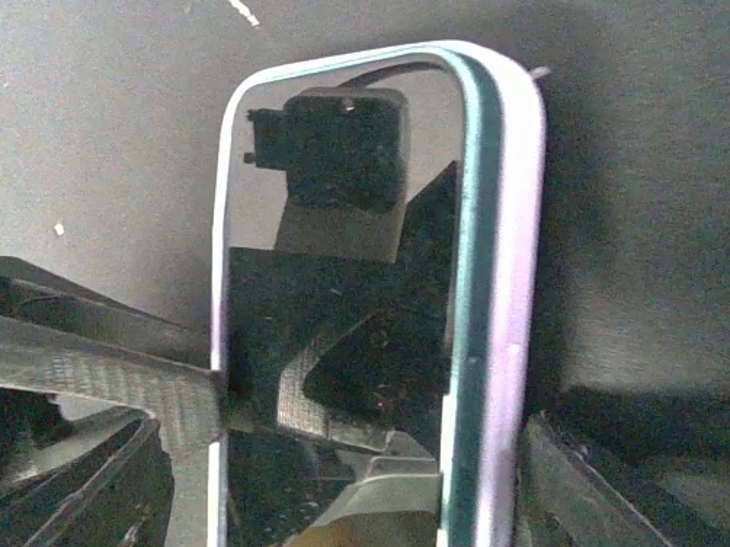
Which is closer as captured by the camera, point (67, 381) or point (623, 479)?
point (623, 479)

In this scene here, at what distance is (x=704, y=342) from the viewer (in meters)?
0.083

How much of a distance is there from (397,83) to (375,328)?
1.67 inches

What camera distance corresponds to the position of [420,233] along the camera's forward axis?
0.094 m

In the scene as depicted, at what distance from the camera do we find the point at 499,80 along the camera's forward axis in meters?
0.084

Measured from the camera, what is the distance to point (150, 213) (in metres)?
0.178

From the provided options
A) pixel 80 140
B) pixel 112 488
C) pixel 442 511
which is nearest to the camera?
pixel 112 488

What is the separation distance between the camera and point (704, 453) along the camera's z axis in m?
0.084

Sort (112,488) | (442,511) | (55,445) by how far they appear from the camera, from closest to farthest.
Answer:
1. (112,488)
2. (442,511)
3. (55,445)

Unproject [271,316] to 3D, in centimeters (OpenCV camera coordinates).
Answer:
(-2.0, 0.9, 12.2)

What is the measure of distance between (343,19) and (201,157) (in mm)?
61

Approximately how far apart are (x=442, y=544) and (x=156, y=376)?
0.067m

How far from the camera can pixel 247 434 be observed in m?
0.129

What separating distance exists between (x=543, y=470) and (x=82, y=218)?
19.1 cm

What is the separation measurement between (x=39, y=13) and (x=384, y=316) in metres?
0.224

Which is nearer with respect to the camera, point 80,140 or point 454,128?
point 454,128

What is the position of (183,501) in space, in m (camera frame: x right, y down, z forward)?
(-0.057, 0.071, 0.178)

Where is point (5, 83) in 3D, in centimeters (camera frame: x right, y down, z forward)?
(-17.4, -9.2, 26.0)

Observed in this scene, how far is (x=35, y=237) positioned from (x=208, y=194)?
0.138m

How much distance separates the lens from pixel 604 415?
3.65 inches

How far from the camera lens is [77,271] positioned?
0.715 ft

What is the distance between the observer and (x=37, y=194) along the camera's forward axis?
242mm
